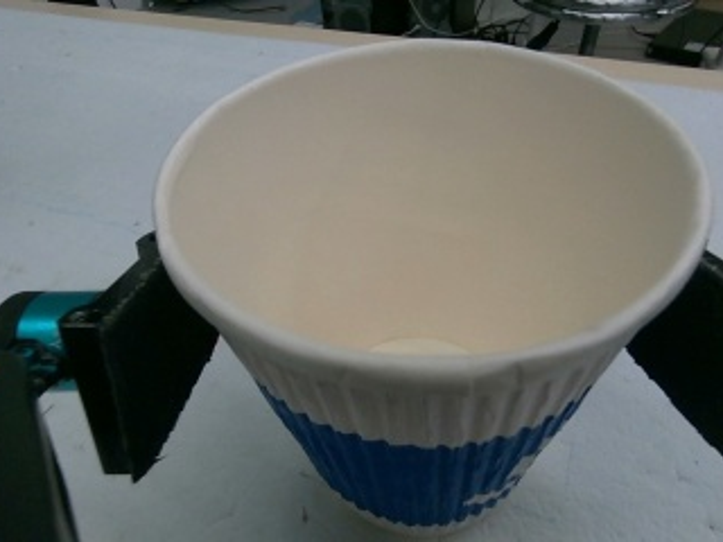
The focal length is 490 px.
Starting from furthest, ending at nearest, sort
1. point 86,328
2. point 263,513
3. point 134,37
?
point 134,37 → point 263,513 → point 86,328

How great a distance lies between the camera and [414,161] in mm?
100

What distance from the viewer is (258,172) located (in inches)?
3.39

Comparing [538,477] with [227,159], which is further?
[538,477]

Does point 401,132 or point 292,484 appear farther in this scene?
point 292,484

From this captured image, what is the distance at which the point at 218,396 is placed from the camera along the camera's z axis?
0.496ft

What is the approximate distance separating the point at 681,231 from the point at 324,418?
2.05 inches

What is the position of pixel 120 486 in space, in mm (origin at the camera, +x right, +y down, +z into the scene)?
(-65, 58, 134)

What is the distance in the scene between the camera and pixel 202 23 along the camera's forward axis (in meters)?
0.404

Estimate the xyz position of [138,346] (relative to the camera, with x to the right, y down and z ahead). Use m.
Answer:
(-0.032, 0.011, 0.071)

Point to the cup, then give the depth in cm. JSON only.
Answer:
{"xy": [428, 294], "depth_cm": 11.9}

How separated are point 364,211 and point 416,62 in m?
0.031

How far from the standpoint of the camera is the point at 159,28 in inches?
15.54

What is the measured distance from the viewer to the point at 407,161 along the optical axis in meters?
0.100

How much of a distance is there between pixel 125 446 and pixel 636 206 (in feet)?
0.278

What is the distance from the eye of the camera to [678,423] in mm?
133

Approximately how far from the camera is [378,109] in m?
0.094

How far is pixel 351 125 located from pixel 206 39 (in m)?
0.330
